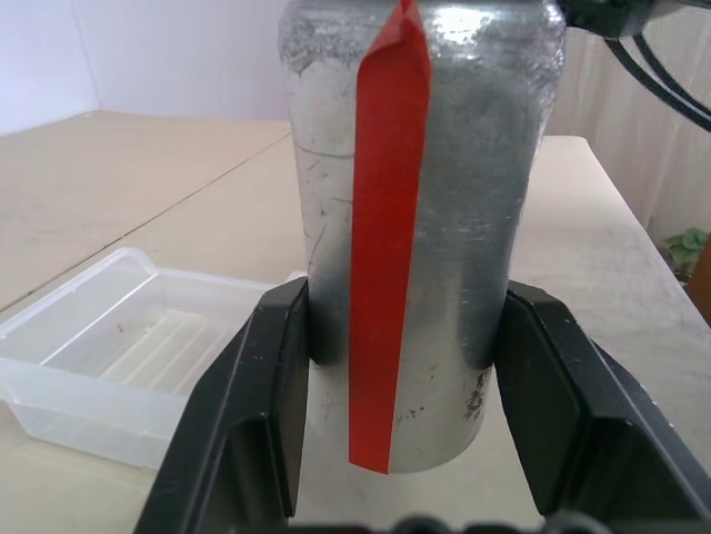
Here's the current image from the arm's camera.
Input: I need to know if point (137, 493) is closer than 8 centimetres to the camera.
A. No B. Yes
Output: A
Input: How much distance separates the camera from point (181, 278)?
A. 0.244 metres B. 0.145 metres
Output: A
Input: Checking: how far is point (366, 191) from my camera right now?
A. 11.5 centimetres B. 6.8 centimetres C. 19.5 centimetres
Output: B
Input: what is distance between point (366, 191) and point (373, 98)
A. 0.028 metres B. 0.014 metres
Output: B
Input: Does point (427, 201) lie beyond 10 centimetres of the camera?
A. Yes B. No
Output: B
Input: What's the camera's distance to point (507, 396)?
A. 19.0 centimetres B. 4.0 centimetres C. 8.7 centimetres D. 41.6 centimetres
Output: C
